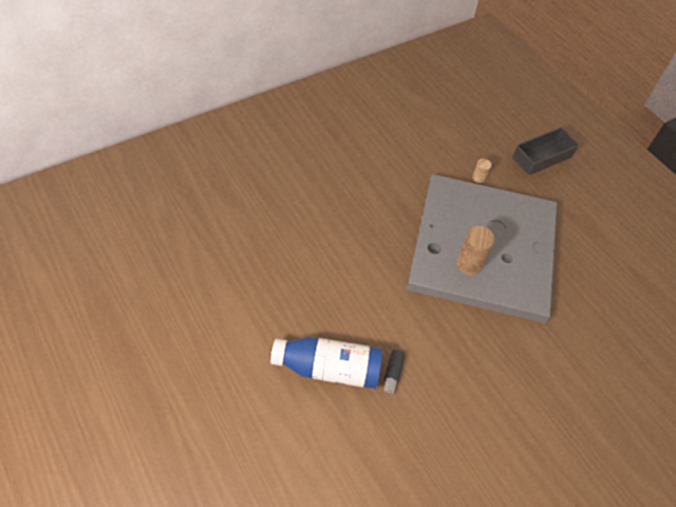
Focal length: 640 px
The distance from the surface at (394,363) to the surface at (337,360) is 79 millimeters.
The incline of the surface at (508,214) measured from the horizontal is 0°.
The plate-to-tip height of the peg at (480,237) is 60 millimeters.
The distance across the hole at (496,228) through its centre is 28 millimeters.
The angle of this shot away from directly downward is 34°.
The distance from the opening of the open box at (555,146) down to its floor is 23 millimeters.
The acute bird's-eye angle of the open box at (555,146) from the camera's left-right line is 29°.
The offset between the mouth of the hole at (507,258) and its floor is 9 millimeters.
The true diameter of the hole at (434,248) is 19 millimeters.
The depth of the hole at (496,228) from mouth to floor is 4 millimeters.
